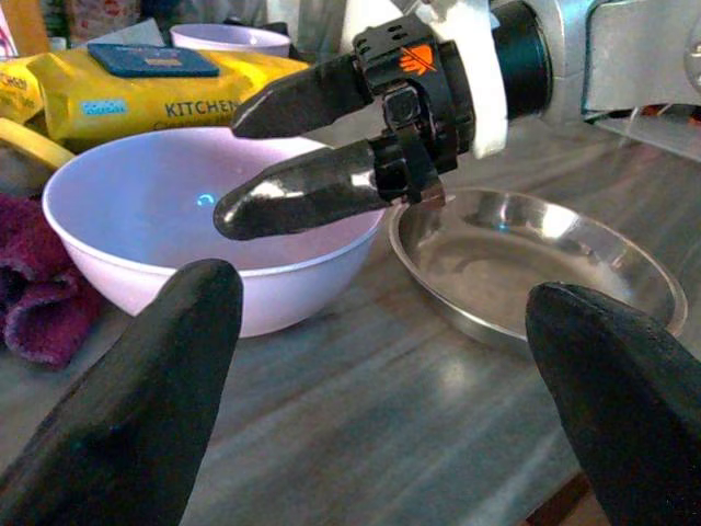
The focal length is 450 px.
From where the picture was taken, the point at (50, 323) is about 186 mm away.
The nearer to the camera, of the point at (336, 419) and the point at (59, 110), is the point at (336, 419).
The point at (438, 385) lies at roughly 202 mm from the camera.
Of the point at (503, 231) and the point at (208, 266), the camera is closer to the point at (208, 266).
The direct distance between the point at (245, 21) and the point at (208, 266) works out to 647 mm.
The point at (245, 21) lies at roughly 623 mm from the camera.
